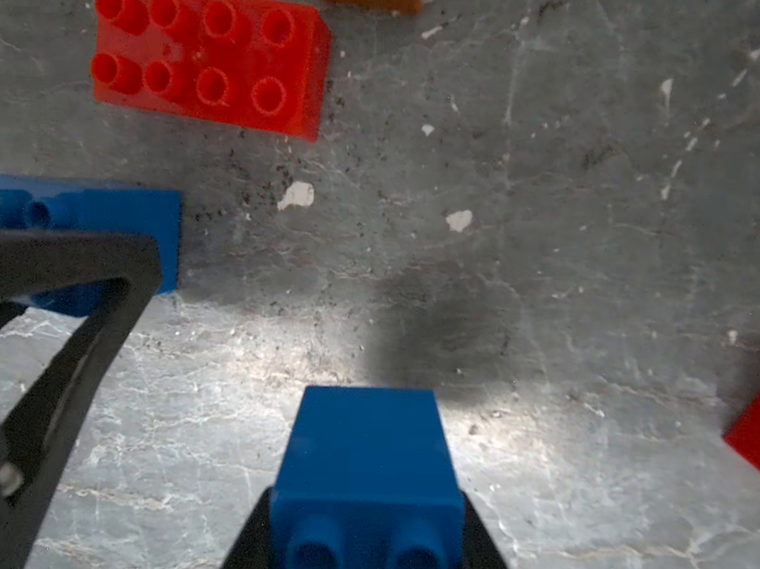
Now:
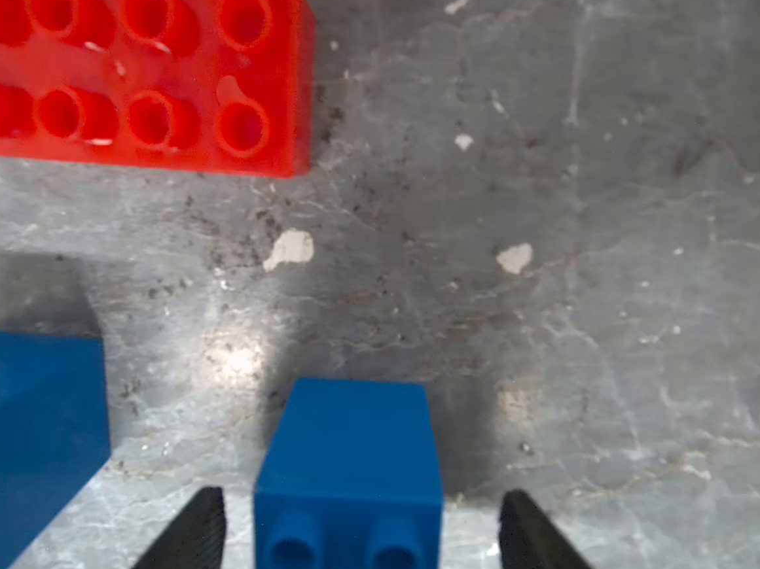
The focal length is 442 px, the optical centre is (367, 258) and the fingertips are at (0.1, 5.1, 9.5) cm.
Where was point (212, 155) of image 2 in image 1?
[248, 112]
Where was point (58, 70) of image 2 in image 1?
[160, 50]
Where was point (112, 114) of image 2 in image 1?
[190, 81]
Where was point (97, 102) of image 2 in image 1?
[181, 72]
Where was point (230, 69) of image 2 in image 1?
[266, 59]
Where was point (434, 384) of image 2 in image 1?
[392, 310]
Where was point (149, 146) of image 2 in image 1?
[209, 103]
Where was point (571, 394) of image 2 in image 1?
[496, 331]
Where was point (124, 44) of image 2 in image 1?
[203, 38]
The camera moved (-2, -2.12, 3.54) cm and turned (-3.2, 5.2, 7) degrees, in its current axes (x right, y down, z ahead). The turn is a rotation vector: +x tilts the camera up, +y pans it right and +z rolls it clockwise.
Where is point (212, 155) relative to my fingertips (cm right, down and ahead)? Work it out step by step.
Same point in image 1: (248, 112)
Lens distortion: small, but non-square pixels can throw off triangulation
Depth by eye ≈ 8.3 cm
Right of the camera = (x - centre x) · depth / focal length = (212 - 367) · 8.3 / 442 = -2.9 cm
Down from the camera = (y - centre y) · depth / focal length = (155 - 258) · 8.3 / 442 = -1.9 cm
From the fingertips = (right, down, depth) - fingertips = (-2.9, -1.9, 8.3) - (0.1, 5.1, 9.5) = (-3.0, -7.0, -1.2) cm
Between the fingers? no
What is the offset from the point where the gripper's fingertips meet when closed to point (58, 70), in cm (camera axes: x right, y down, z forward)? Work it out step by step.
Same point in image 1: (160, 50)
Lens distortion: small, but non-square pixels can throw off triangulation
Depth by eye ≈ 8.3 cm
Right of the camera ≈ -5.8 cm
Down from the camera ≈ -3.3 cm
From the fingertips = (right, down, depth) - fingertips = (-5.8, -3.3, 8.3) - (0.1, 5.1, 9.5) = (-5.9, -8.4, -1.2) cm
Between the fingers? no
